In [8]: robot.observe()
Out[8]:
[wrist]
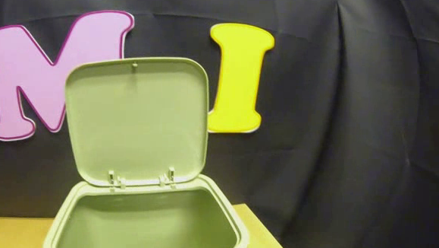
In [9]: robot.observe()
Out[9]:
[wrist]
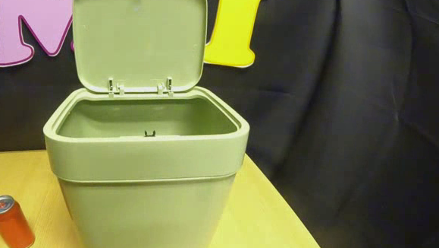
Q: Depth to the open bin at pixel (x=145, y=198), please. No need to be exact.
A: 21 cm.
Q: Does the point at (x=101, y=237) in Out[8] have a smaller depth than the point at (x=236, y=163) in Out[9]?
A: No.
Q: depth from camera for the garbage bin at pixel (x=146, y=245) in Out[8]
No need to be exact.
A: 35 cm.
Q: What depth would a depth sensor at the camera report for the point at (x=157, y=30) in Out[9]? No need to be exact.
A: 32 cm.
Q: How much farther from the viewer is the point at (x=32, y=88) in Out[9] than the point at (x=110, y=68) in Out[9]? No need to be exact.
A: 14 cm.
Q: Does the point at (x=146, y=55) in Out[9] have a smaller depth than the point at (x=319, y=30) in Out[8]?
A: Yes.
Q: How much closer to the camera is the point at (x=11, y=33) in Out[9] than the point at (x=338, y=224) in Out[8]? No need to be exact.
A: 27 cm.
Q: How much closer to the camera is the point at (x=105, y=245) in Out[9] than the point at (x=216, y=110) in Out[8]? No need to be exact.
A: 33 cm.
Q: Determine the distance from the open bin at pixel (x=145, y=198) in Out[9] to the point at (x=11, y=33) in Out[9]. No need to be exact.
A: 52 cm.
